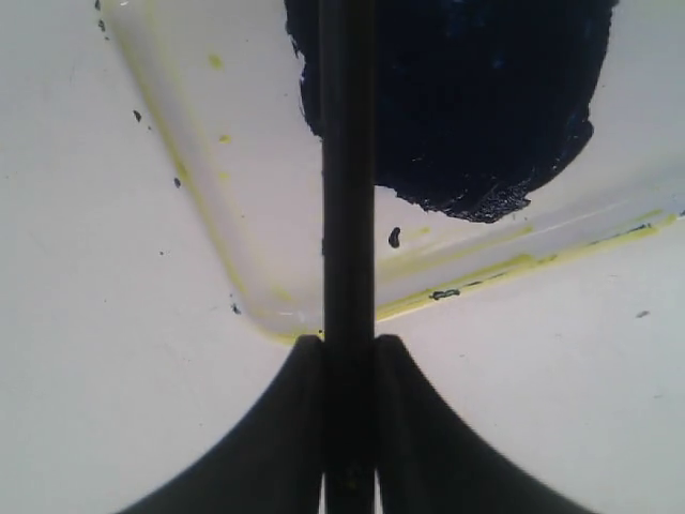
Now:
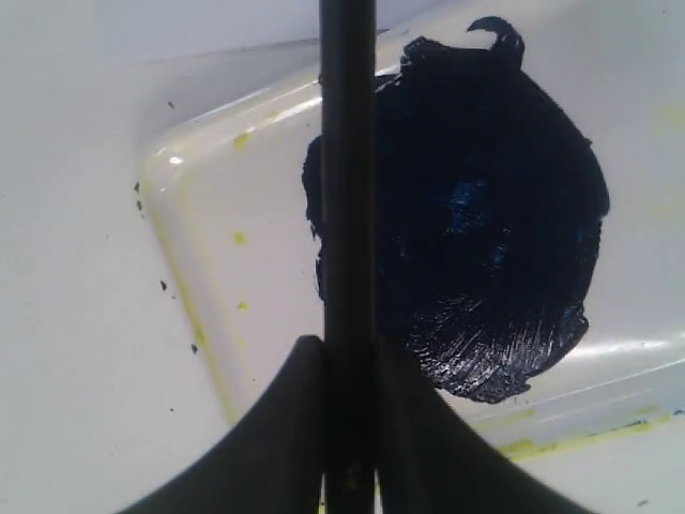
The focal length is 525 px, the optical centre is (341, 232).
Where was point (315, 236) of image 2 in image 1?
[297, 53]
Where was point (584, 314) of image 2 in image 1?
[589, 118]
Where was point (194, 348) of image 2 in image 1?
[177, 182]
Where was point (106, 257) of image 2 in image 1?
[74, 93]
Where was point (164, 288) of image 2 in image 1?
[138, 119]
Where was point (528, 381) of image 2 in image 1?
[527, 196]
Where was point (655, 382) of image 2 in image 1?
[661, 186]
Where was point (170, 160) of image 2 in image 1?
out of view
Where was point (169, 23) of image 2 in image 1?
out of view
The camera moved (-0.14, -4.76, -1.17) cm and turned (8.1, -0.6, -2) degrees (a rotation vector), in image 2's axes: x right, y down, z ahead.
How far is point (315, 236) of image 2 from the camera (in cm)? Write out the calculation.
Same point in image 1: (297, 53)
Lens distortion: small
With the camera's turn undone = (297, 53) rotated by (-8.1, 0.6, 2) degrees = (309, 131)
Shift in y = 131 - 236 = -105 px
Pixels from centre = 131 - 232 = -101 px
Depth = (focal length * move down - pixels from centre * move ahead) / shift = (525 * (-4.76) - (-101) * (-1.17)) / (-105) = (-2499 - 118.17) / (-105) = -2617.17 / (-105) = 24.9 cm
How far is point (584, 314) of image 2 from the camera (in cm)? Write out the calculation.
Same point in image 1: (589, 118)
Lens distortion: small
With the camera's turn undone = (589, 118) rotated by (-8.1, 0.6, 2) degrees = (593, 202)
Shift in y = 202 - 314 = -112 px
Pixels from centre = 202 - 232 = -30 px
Depth = (focal length * move down - pixels from centre * move ahead) / shift = (525 * (-4.76) - (-30) * (-1.17)) / (-112) = (-2499 - 35.1) / (-112) = -2534.1 / (-112) = 22.6 cm
